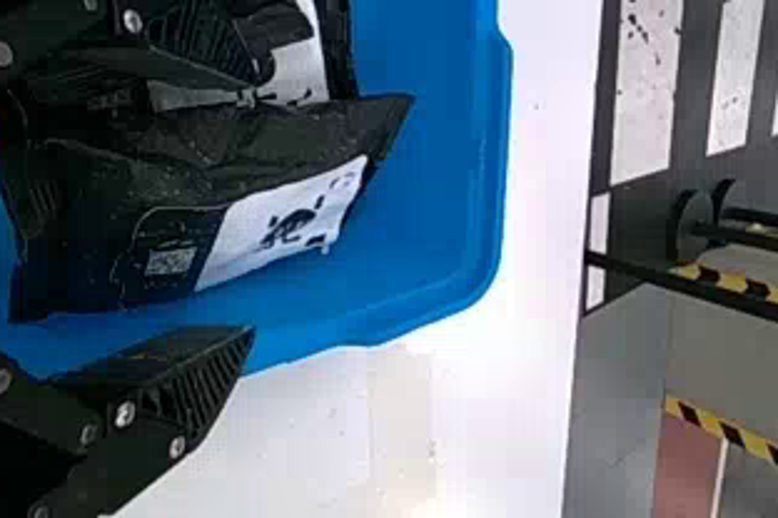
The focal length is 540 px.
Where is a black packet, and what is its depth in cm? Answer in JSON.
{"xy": [133, 188], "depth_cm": 14.7}
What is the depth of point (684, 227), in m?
2.214
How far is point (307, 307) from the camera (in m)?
0.212
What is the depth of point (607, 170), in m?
1.810
